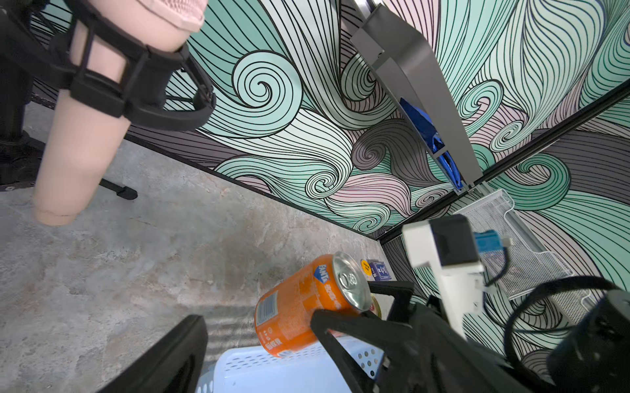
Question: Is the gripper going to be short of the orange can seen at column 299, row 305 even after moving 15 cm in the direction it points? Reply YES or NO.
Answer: NO

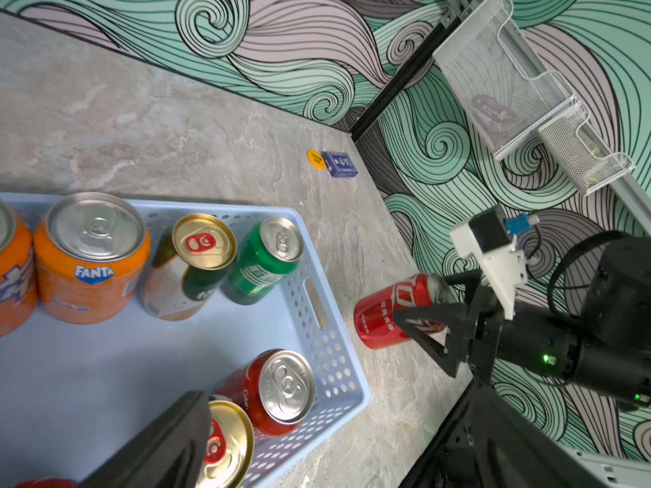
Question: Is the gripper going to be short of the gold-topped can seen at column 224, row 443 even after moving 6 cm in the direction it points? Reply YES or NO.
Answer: NO

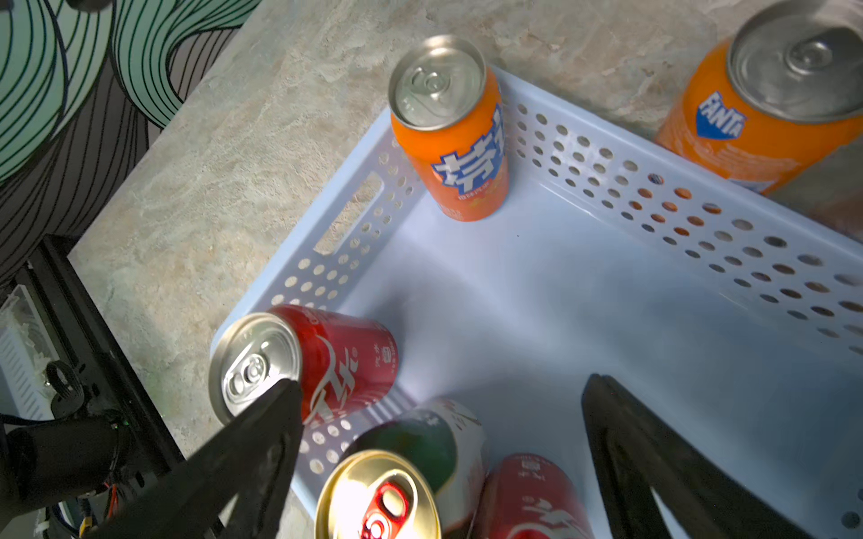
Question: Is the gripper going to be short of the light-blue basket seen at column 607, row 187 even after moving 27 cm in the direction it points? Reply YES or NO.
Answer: NO

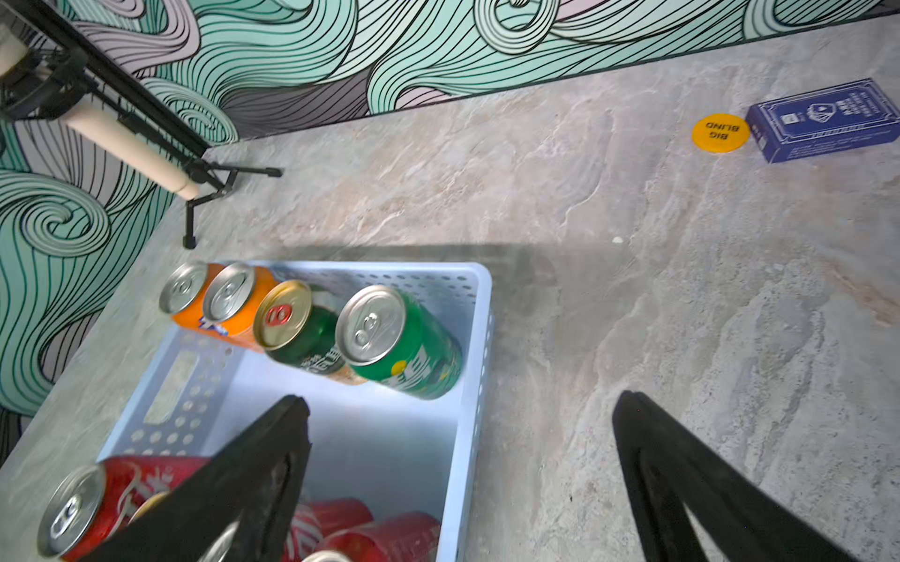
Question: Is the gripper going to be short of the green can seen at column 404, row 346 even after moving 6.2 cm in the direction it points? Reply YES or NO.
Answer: YES

